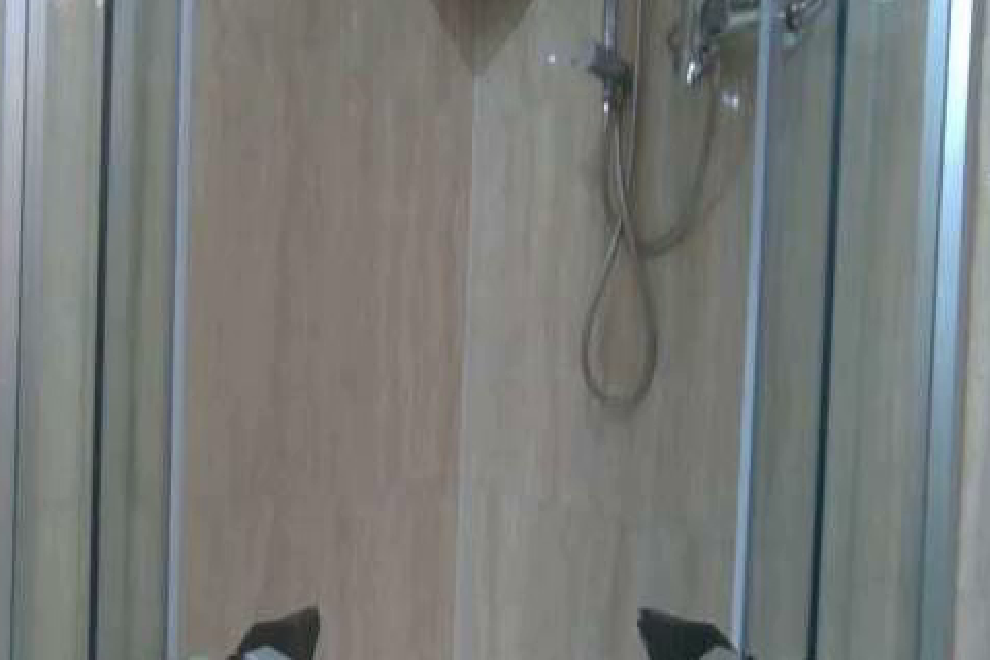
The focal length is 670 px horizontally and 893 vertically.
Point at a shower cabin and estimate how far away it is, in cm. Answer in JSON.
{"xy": [368, 349], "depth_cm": 128.6}
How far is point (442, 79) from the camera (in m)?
1.378
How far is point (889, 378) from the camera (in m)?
0.862
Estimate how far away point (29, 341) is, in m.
0.883
